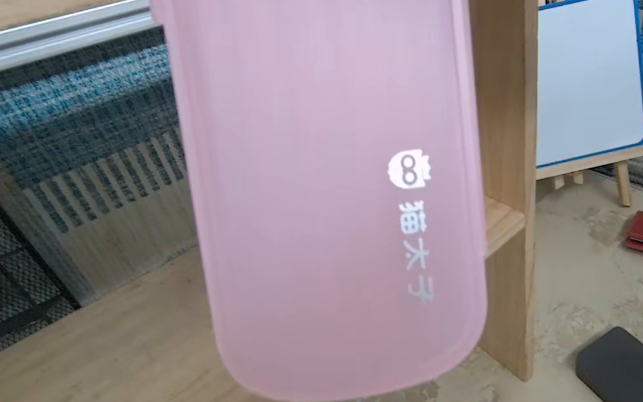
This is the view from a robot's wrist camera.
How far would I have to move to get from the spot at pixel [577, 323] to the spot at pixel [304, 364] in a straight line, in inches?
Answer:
18.6 inches or so.
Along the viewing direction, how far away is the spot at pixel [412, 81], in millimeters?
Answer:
112 millimeters.
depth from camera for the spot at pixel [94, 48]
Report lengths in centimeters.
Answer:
Looks like 52.9 centimeters.
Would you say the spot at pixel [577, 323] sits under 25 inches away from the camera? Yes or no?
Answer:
yes
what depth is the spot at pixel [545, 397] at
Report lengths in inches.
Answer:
Depth: 16.2 inches.
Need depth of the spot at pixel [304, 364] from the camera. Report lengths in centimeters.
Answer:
The spot at pixel [304, 364] sits about 12.1 centimeters away.
